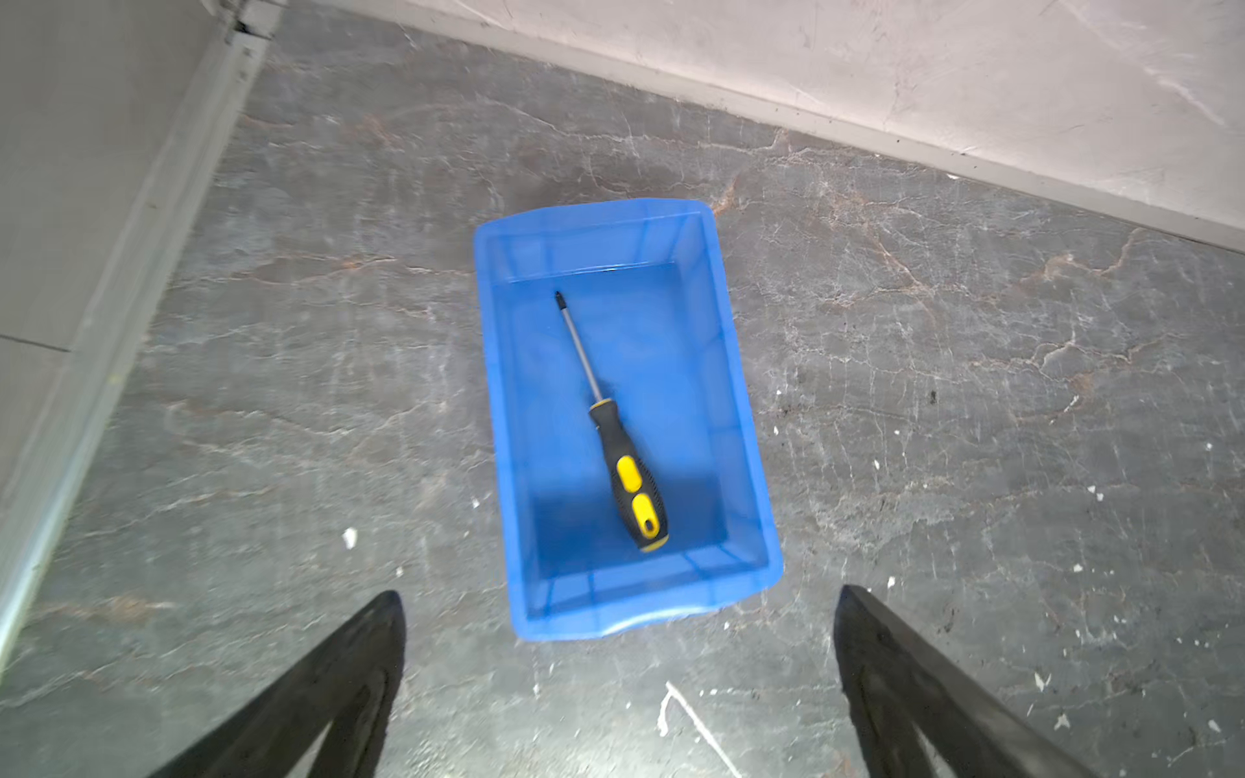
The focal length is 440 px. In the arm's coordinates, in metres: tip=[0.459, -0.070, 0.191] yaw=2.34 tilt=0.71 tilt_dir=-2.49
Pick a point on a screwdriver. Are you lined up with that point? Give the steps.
Screwdriver: at (629, 472)
Going straight down, the gripper lands at: (588, 542)
Gap right in the image ≈ 0.023 m
Gap up in the image ≈ 0.038 m
Image right, in the arm's axes = (cos(yaw), sin(yaw)) = (cos(2.34), sin(2.34)) = (-0.696, 0.718)
Image up, in the arm's axes = (-sin(yaw), cos(yaw)) = (-0.718, -0.696)
Move = gap right · image right + gap up · image up = 0.023 · (-0.696, 0.718) + 0.038 · (-0.718, -0.696) = (-0.043, -0.010) m
Goal = tip + move = (0.459, -0.070) + (-0.043, -0.010) = (0.416, -0.080) m
Length of the move = √((-0.043)² + (-0.010)²) = 0.044 m
Lined up (within 0.02 m)? 0.044 ≥ 0.02, so no
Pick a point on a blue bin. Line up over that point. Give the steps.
Blue bin: at (741, 404)
Going straight down, the gripper lands at: (588, 542)
Gap right in the image ≈ 0.077 m
Gap up in the image ≈ 0.068 m
Image right, in the arm's axes = (cos(yaw), sin(yaw)) = (cos(2.34), sin(2.34)) = (-0.696, 0.718)
Image up, in the arm's axes = (-sin(yaw), cos(yaw)) = (-0.718, -0.696)
Move = gap right · image right + gap up · image up = 0.077 · (-0.696, 0.718) + 0.068 · (-0.718, -0.696) = (-0.102, 0.008) m
Goal = tip + move = (0.459, -0.070) + (-0.102, 0.008) = (0.357, -0.062) m
Length of the move = √((-0.102)² + 0.008²) = 0.102 m
Already lined up (within 0.02 m)? 0.102 ≥ 0.02, so no
